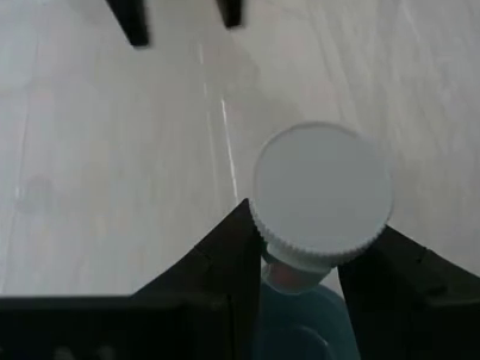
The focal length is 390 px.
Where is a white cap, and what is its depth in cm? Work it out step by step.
Pixel: (323, 198)
Edge pixels: (321, 123), (321, 272)
Apparent size = 272 - 123 = 149 px
Real size ~ 3.1 cm
Depth = focal length * real size / apparent size = 390 * 3.1 / 149 = 8.1 cm
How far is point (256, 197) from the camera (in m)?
0.077
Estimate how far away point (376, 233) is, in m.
0.074
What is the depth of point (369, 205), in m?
0.075
